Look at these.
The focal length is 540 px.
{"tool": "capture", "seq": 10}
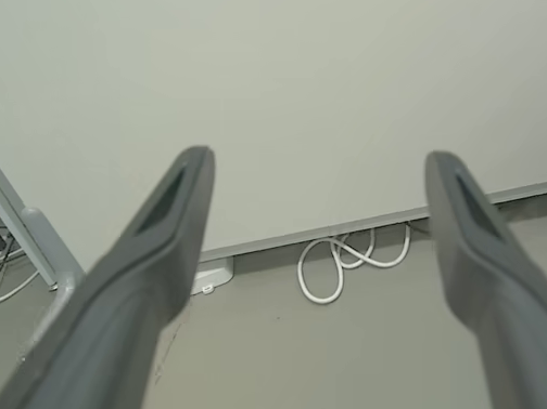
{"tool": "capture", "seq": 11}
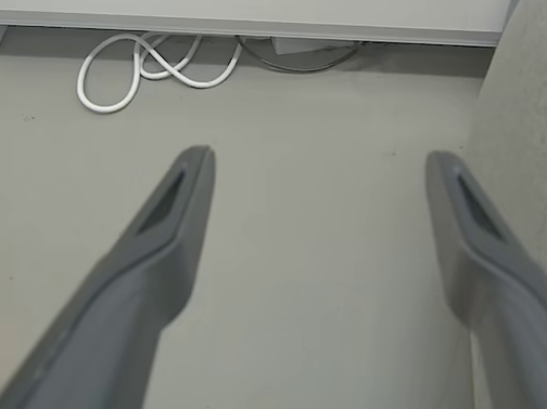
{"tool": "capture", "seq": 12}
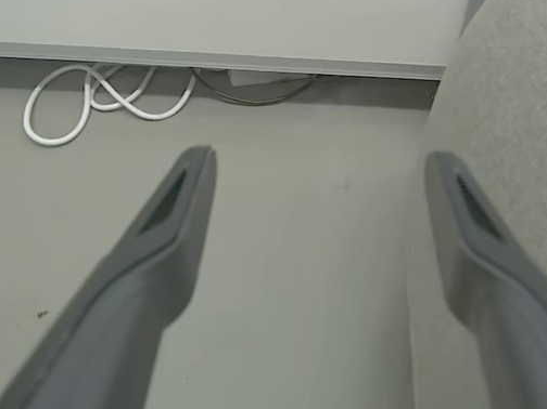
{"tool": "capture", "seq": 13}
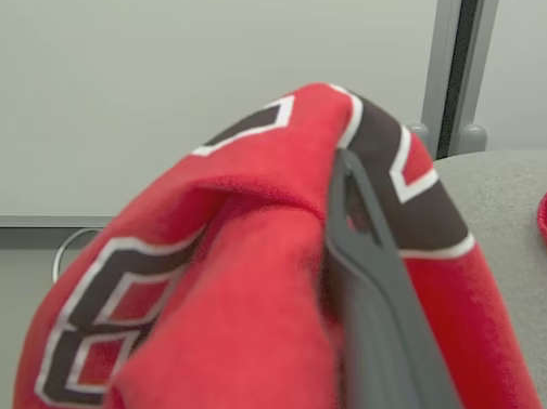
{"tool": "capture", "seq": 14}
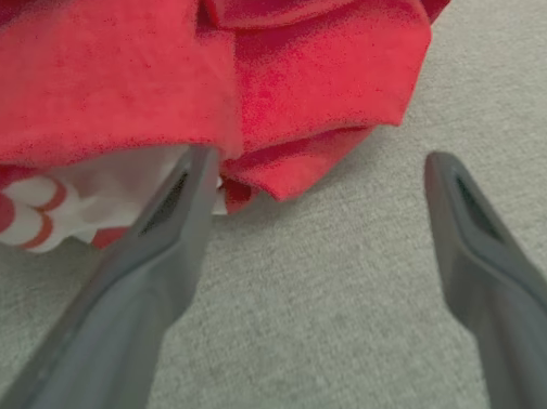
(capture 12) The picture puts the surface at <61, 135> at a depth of 63.4 cm.
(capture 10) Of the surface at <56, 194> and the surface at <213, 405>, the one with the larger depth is the surface at <56, 194>.
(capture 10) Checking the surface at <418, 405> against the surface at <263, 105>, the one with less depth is the surface at <418, 405>.
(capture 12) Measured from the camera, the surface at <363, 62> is 60.1 cm away.
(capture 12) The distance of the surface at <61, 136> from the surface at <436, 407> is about 52.3 cm.
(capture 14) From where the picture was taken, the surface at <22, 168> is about 11.4 cm away.
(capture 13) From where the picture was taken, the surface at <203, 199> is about 8.6 cm away.
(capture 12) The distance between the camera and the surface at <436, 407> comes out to 24.9 cm.
